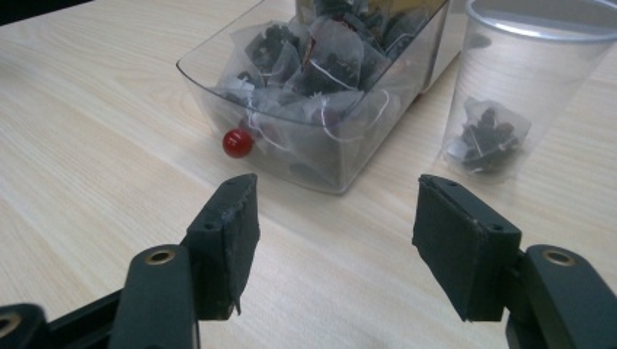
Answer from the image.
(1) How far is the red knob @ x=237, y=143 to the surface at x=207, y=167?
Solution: 4.8 centimeters
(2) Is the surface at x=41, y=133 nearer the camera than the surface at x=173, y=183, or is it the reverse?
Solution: the surface at x=173, y=183
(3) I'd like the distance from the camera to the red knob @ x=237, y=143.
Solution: 18.2 centimeters
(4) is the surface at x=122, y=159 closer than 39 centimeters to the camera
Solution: yep
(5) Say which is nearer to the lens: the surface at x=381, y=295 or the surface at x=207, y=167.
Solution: the surface at x=381, y=295
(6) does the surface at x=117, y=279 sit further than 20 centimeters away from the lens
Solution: nope
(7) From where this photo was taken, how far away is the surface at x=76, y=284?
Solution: 16.0 centimeters
